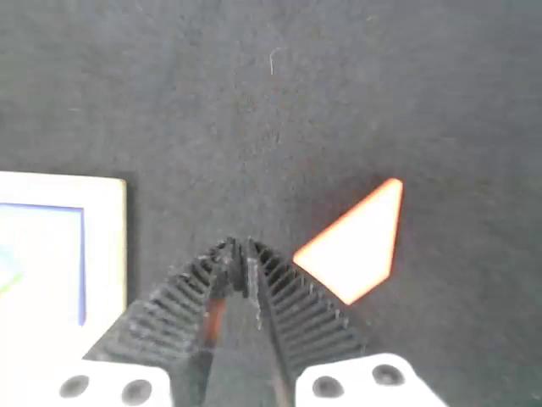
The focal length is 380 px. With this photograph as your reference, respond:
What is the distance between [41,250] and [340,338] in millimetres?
126

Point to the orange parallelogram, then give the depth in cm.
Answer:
[356, 246], 14.7 cm

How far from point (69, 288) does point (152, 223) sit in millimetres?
43

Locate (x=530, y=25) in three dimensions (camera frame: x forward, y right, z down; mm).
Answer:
(139, 96, -62)

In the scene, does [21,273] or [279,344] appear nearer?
[279,344]

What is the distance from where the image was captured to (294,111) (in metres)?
0.146

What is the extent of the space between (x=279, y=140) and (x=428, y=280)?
82 millimetres

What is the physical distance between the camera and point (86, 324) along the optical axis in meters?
0.158

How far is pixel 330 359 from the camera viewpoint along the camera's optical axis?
0.265ft

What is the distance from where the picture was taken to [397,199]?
0.144m

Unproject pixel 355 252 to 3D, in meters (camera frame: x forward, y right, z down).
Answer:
(0.147, 0.034, 0.021)

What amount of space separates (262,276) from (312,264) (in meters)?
0.043

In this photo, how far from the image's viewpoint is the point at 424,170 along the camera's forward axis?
148 mm

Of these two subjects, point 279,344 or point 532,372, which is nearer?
point 279,344

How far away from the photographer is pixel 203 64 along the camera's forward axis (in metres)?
0.145

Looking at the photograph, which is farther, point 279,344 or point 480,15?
point 480,15

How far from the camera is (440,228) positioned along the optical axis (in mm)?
152

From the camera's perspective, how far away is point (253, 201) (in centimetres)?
15.3
